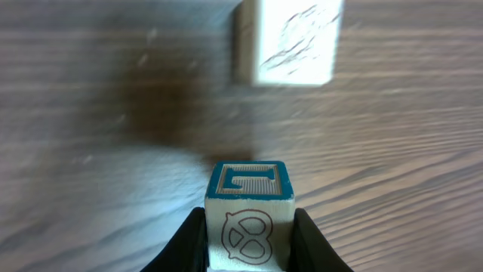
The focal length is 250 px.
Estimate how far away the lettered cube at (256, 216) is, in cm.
8.3
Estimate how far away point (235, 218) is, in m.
0.081
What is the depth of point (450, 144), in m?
0.162
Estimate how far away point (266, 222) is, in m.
0.081
